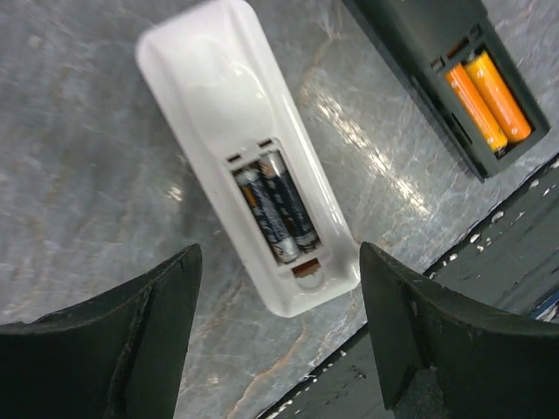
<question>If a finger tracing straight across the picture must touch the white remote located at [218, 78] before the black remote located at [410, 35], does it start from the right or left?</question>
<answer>left</answer>
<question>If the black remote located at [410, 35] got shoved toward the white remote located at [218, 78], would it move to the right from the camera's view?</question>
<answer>no</answer>
